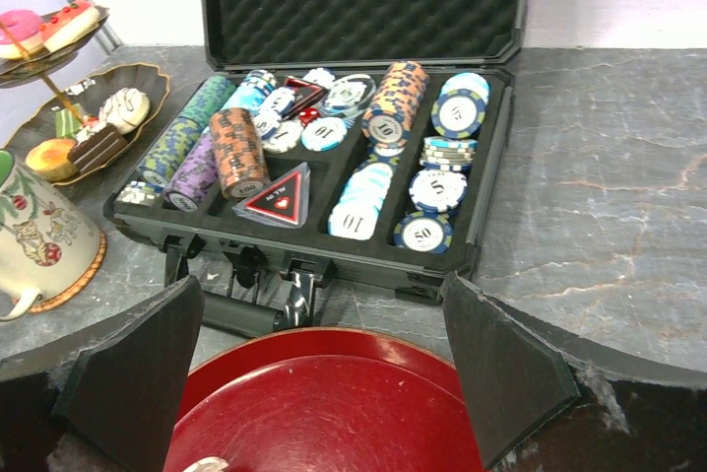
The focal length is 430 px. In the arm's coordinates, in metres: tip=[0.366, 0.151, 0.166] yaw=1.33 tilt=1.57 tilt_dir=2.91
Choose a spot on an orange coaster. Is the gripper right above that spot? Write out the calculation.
Orange coaster: at (74, 290)
Where the gripper would land: (387, 414)
Offset right in the image ≈ -0.292 m
Offset up in the image ≈ 0.136 m
Image right, in the arm's axes = (cos(yaw), sin(yaw)) = (cos(1.33), sin(1.33)) = (0.238, 0.971)
Image up, in the arm's axes = (-sin(yaw), cos(yaw)) = (-0.971, 0.238)
Move = offset right × image right + offset up × image up = -0.292 × (0.238, 0.971) + 0.136 × (-0.971, 0.238) = (-0.202, -0.251) m
Goal = tip + move = (0.366, 0.151) + (-0.202, -0.251) = (0.164, -0.100) m
Distance to move = √((-0.202)² + (-0.251)²) = 0.322 m
Lined up (within 0.02 m)? 0.322 ≥ 0.02, so no
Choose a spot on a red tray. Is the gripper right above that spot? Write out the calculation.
Red tray: at (317, 399)
Where the gripper would land: (387, 414)
Offset right in the image ≈ -0.046 m
Offset up in the image ≈ 0.014 m
Image right, in the arm's axes = (cos(yaw), sin(yaw)) = (cos(1.33), sin(1.33)) = (0.238, 0.971)
Image up, in the arm's axes = (-sin(yaw), cos(yaw)) = (-0.971, 0.238)
Move = offset right × image right + offset up × image up = -0.046 × (0.238, 0.971) + 0.014 × (-0.971, 0.238) = (-0.025, -0.041) m
Goal = tip + move = (0.366, 0.151) + (-0.025, -0.041) = (0.341, 0.110) m
Distance to move = √((-0.025)² + (-0.041)²) = 0.048 m
Lined up (within 0.02 m)? 0.048 ≥ 0.02, so no
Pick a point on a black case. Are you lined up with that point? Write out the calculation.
Black case: at (286, 36)
Where the gripper would land: (387, 414)
Offset right in the image ≈ -0.064 m
Offset up in the image ≈ 0.370 m
Image right, in the arm's axes = (cos(yaw), sin(yaw)) = (cos(1.33), sin(1.33)) = (0.238, 0.971)
Image up, in the arm's axes = (-sin(yaw), cos(yaw)) = (-0.971, 0.238)
Move = offset right × image right + offset up × image up = -0.064 × (0.238, 0.971) + 0.370 × (-0.971, 0.238) = (-0.375, 0.026) m
Goal = tip + move = (0.366, 0.151) + (-0.375, 0.026) = (-0.009, 0.177) m
Distance to move = √((-0.375)² + 0.026²) = 0.376 m
Lined up (within 0.02 m)? 0.376 ≥ 0.02, so no
